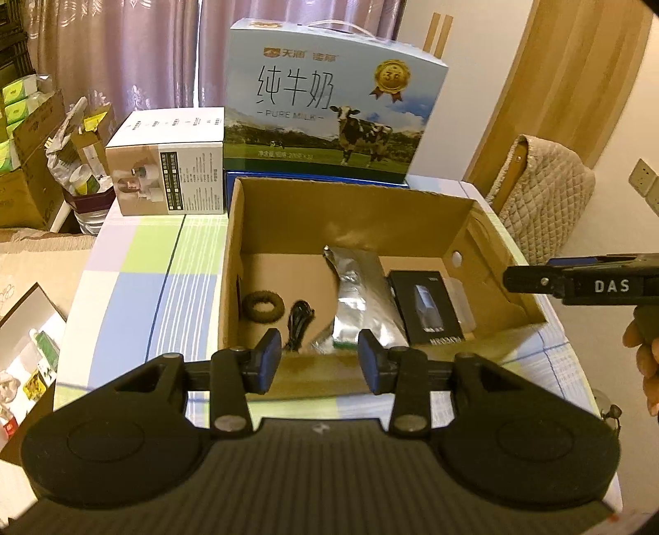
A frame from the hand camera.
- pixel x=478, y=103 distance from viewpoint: 0.624 meters
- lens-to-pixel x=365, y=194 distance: 0.378 meters
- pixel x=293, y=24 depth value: 0.304 meters
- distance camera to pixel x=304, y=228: 0.408 meters
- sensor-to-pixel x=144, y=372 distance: 0.079 meters
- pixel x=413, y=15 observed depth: 0.871 meters
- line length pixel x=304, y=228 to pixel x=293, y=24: 0.275 meters
